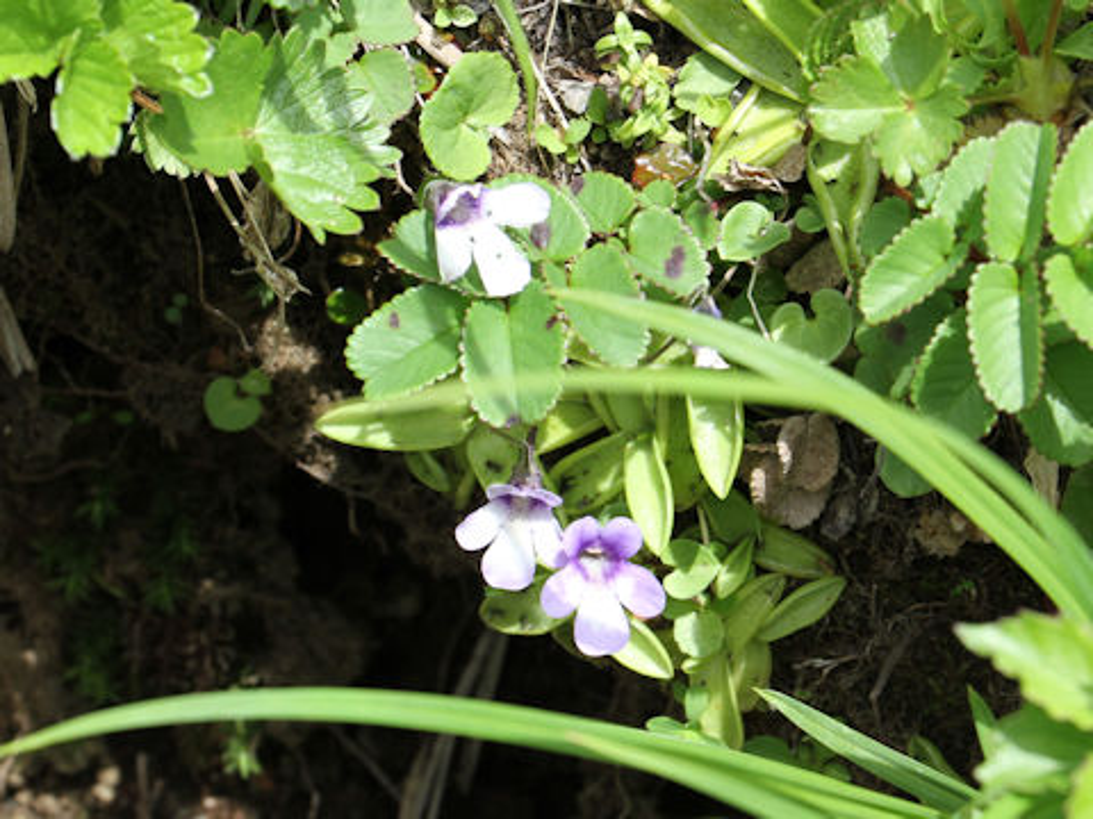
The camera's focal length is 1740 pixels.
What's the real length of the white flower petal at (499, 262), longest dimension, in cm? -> 1.1
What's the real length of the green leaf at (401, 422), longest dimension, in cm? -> 2.5
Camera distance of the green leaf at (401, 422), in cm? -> 27.4
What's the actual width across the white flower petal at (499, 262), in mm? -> 6
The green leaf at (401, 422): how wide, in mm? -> 8
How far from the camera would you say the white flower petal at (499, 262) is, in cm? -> 25.0
